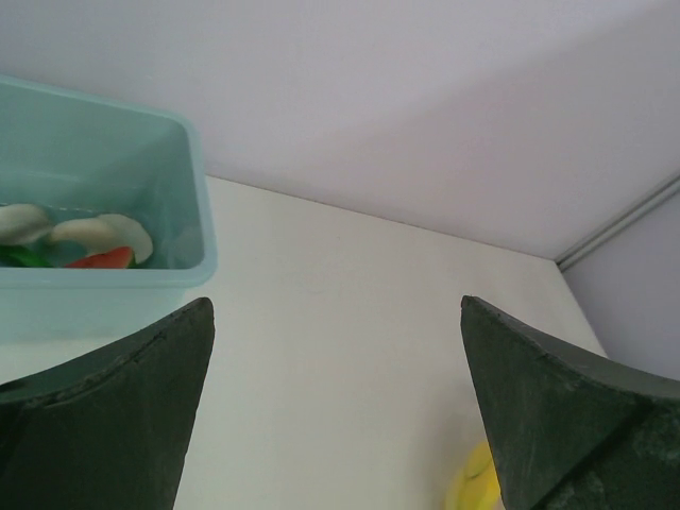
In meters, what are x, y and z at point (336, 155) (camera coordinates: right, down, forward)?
(-0.011, -0.153, 0.632)

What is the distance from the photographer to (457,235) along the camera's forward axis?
0.843m

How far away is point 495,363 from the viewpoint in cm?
11.6

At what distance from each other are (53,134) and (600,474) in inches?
19.54

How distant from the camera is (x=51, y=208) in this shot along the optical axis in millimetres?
455

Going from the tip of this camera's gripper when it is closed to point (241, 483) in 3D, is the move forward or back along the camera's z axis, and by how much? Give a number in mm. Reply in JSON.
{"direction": "forward", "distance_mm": 240}

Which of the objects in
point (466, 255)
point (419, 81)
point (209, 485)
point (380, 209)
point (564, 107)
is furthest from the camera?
point (466, 255)

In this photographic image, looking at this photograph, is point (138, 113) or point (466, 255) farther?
point (466, 255)

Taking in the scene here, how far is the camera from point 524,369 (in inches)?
3.85

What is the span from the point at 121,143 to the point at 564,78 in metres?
0.580

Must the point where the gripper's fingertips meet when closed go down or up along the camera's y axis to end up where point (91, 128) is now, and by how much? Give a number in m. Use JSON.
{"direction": "up", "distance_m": 0.147}

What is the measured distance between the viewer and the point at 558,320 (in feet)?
2.686

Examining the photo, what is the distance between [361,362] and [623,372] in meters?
0.471

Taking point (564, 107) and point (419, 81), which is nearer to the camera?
point (419, 81)

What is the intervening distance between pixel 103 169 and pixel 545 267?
87.1cm

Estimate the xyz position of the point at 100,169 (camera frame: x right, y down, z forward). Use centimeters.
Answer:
(-26.7, -9.5, 45.1)

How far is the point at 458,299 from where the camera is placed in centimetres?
70.8

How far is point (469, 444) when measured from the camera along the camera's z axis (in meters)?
0.536

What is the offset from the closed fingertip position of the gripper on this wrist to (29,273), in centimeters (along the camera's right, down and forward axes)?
(-20.7, -0.7, 12.3)

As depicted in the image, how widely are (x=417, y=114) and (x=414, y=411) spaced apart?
0.408 m

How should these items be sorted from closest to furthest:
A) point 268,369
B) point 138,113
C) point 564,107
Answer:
point 138,113 → point 268,369 → point 564,107

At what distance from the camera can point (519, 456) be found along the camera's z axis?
0.101 m

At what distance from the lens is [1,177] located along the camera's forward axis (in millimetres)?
420

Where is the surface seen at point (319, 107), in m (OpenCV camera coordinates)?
(-0.032, -0.201, 0.560)

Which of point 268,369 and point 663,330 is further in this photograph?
point 663,330

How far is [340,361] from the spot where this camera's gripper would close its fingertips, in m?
0.389

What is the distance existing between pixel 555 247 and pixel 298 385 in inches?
28.65
